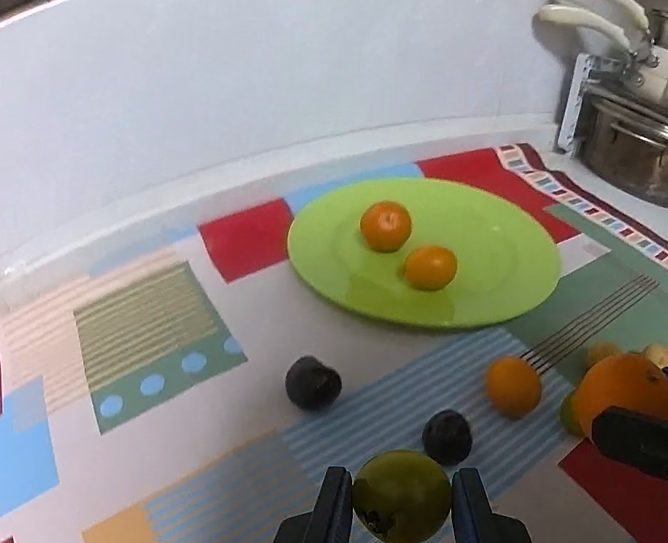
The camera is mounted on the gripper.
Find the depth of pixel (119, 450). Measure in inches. 8.7 in.
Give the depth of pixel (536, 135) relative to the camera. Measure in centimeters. 57.0 cm.
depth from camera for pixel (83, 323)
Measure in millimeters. 315 mm.
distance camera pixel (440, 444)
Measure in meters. 0.198 m.
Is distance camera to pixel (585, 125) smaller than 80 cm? Yep.
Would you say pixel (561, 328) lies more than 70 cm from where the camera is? Nope.
